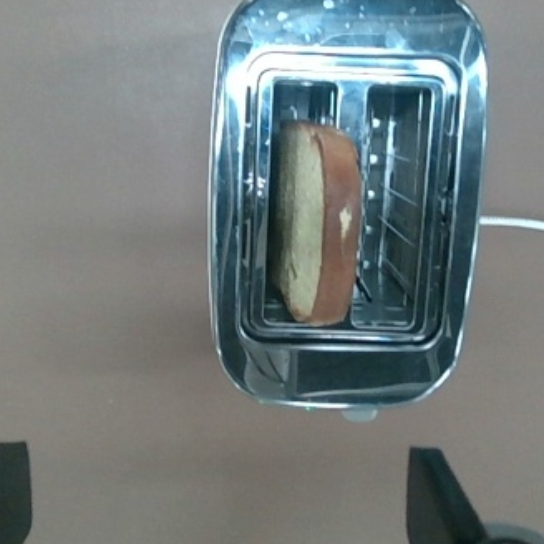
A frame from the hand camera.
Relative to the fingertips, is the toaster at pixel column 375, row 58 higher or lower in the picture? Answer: higher
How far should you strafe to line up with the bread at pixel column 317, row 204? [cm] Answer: right by 3.7 centimetres
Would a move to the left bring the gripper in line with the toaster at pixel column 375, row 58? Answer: no
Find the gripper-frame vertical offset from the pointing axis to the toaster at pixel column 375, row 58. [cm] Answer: up by 12.9 centimetres
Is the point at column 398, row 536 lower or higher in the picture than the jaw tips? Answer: lower
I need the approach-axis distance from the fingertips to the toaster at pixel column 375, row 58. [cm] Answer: 19.8 centimetres
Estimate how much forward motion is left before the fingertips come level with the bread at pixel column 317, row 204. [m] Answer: 0.162 metres
